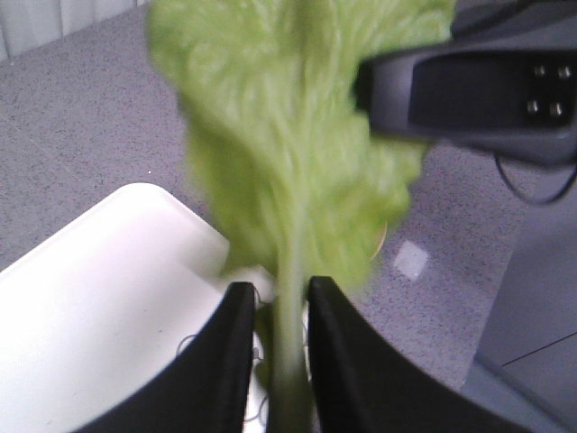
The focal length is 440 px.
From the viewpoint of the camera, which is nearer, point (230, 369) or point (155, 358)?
point (230, 369)

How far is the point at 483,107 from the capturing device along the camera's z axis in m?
0.146

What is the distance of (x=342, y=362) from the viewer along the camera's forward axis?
77 mm

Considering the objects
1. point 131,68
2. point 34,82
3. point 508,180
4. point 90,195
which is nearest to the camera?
point 90,195

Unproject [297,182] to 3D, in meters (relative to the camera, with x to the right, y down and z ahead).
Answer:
(0.005, -0.004, 0.122)

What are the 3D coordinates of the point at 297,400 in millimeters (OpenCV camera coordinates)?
(4, 47, 104)

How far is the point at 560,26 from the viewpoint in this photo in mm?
139

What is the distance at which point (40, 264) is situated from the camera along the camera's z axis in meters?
0.409

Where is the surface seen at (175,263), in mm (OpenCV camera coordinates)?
(-103, 66, 446)

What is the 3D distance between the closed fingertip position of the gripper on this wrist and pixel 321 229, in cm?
3.0

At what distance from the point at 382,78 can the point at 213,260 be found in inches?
13.94

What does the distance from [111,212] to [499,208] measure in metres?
0.510

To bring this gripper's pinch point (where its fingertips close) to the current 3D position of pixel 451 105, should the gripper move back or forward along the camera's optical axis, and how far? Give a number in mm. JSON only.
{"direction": "forward", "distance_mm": 22}

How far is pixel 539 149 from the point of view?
153 mm

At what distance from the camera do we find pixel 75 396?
1.178 ft

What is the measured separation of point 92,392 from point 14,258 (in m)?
0.146

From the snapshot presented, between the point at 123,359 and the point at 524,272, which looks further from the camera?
the point at 524,272

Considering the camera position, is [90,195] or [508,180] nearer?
[90,195]

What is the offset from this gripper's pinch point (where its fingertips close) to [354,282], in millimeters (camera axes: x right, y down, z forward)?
(24, -3, 22)

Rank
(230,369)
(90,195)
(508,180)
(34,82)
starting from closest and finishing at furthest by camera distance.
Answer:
(230,369) < (90,195) < (34,82) < (508,180)

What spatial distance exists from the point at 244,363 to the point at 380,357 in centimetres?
2.5

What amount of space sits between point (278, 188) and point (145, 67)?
55.5 centimetres

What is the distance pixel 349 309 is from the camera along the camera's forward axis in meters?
0.097

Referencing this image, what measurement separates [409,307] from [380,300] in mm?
35

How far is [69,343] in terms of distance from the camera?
0.380 m

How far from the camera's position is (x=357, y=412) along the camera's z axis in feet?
0.203

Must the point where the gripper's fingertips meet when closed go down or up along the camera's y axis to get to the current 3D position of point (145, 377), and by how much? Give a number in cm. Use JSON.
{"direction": "down", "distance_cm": 12.2}
